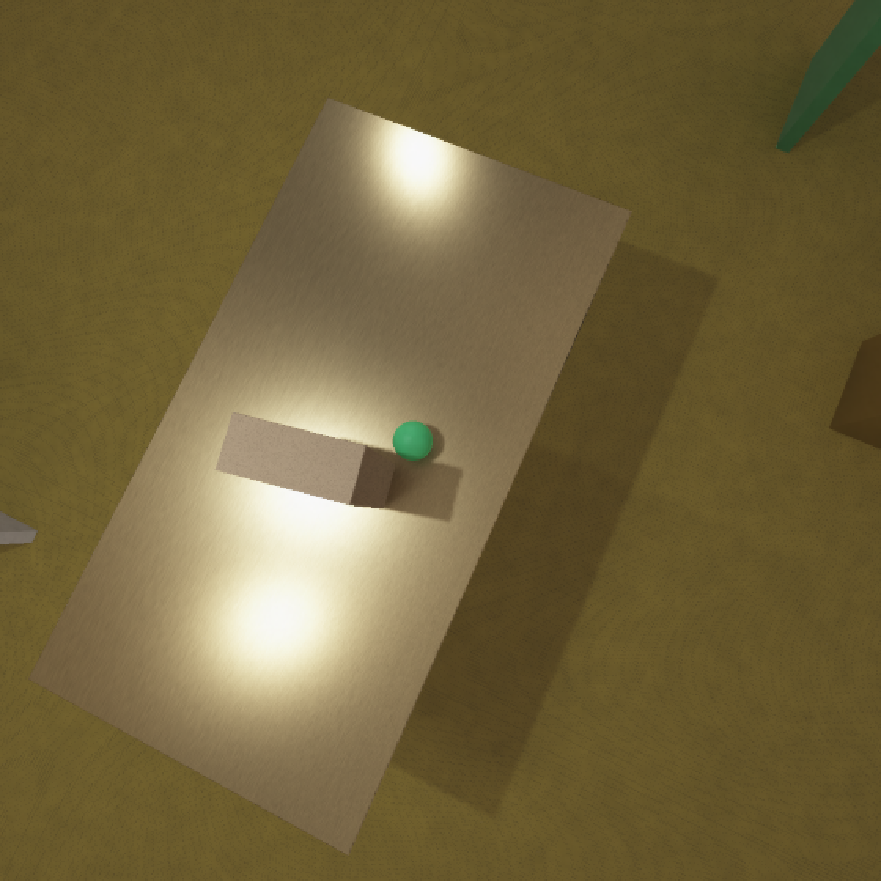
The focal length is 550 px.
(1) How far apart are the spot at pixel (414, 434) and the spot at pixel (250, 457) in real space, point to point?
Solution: 259 millimetres
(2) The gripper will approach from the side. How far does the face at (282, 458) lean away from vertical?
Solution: 90°
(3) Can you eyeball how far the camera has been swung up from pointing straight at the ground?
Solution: 9°
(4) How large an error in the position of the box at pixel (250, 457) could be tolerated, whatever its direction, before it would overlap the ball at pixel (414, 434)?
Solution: 16 millimetres
